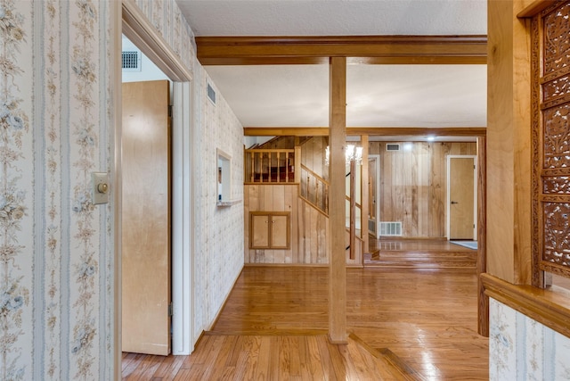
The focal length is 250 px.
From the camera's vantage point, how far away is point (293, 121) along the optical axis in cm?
450

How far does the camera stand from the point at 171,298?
6.16 ft

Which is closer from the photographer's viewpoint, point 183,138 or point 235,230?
point 183,138

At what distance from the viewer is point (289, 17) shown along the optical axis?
184 centimetres

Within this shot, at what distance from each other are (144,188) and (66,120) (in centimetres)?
108

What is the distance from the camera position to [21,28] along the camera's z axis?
27.7 inches

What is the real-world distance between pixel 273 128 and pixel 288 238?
7.06 ft

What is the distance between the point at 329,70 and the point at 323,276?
320 cm

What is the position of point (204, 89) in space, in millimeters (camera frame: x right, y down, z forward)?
(-759, -947, 2359)

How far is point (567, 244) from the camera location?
2.39 feet

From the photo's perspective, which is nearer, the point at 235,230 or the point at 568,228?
the point at 568,228

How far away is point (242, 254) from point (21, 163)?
414cm

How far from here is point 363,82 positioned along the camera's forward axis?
289cm

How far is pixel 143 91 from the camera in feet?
6.12

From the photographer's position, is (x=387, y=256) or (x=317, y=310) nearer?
(x=317, y=310)

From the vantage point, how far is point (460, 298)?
3.46m

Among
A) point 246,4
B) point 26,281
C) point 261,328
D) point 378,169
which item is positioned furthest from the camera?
point 378,169

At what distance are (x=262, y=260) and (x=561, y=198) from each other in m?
4.49

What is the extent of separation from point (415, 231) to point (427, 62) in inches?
204

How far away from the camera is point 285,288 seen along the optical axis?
146 inches

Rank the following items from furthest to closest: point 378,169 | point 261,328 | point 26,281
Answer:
point 378,169 > point 261,328 > point 26,281

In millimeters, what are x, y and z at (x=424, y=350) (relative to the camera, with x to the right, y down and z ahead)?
(1295, 1482, 2330)

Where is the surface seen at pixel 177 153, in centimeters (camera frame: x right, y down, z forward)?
(-80, -27, 188)
